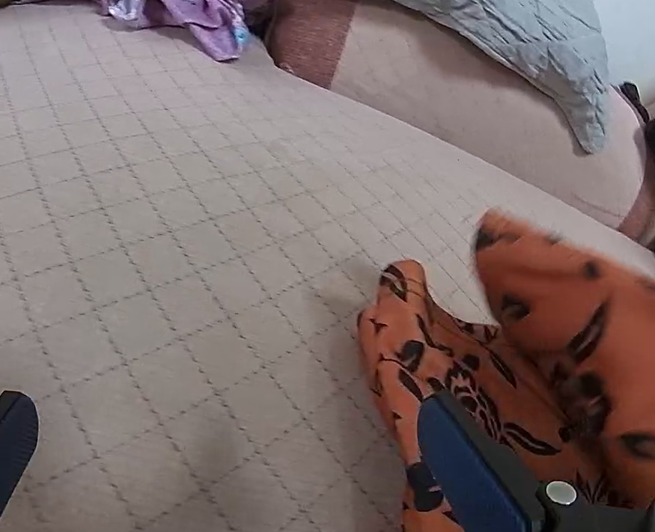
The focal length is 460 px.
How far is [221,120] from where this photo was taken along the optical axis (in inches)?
15.43

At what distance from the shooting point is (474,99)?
623 millimetres

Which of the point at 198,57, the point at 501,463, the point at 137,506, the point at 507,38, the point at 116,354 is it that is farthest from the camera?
the point at 507,38

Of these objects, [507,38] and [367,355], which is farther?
[507,38]

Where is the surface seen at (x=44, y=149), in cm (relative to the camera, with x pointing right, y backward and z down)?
(-19.3, -26.8, -8.3)

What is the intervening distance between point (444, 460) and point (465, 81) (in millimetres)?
614

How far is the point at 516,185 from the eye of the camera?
0.630 meters

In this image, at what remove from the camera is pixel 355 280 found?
0.313 m

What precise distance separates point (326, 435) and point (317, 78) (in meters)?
0.513

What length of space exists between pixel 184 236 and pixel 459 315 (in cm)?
20.8

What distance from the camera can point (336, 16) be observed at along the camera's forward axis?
0.558m

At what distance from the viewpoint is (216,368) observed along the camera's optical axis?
8.52 inches

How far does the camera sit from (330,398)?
0.772 feet

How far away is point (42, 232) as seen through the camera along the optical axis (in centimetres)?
22.2

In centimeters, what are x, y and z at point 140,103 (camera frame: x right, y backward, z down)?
(-15.7, -35.7, -14.3)

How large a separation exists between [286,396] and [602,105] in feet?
2.214

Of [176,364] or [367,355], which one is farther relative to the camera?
[367,355]

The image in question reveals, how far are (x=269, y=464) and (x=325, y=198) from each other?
0.749ft

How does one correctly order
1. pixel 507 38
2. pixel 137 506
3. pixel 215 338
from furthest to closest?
pixel 507 38 > pixel 215 338 > pixel 137 506

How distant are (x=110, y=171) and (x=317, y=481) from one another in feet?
0.765

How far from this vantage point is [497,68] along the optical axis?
595 millimetres

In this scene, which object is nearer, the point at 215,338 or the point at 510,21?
the point at 215,338

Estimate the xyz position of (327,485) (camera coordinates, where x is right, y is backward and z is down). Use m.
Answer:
(0.004, -0.199, 0.102)
